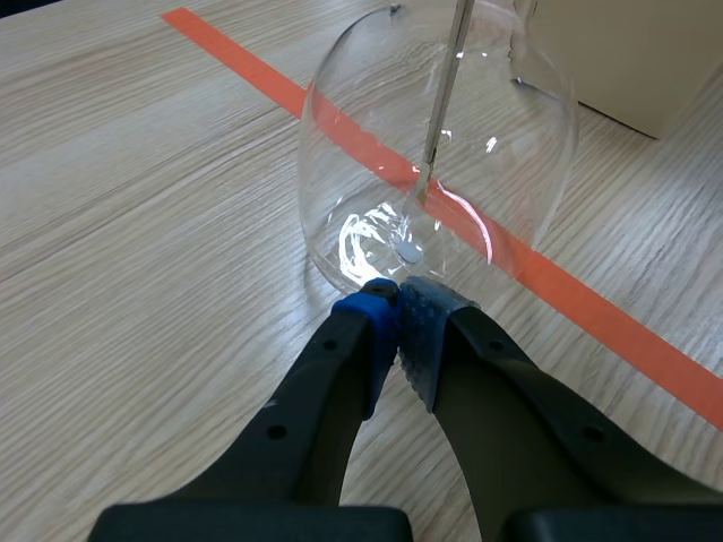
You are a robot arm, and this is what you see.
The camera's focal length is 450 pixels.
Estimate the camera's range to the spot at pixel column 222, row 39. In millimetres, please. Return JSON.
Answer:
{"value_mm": 290}
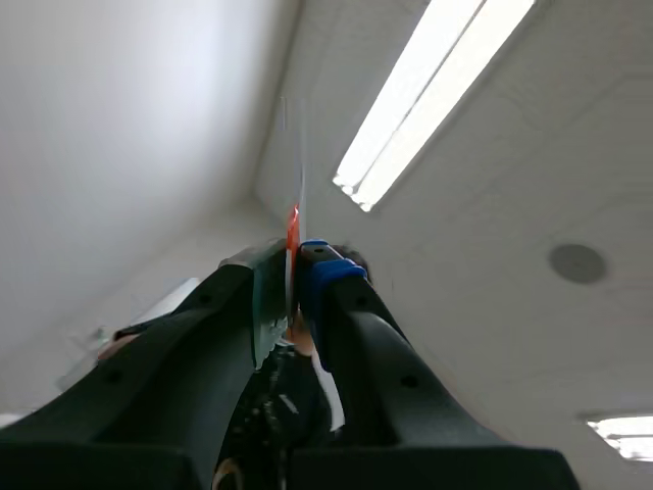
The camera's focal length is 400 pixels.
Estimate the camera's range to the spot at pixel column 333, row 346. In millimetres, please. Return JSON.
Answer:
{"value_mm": 95}
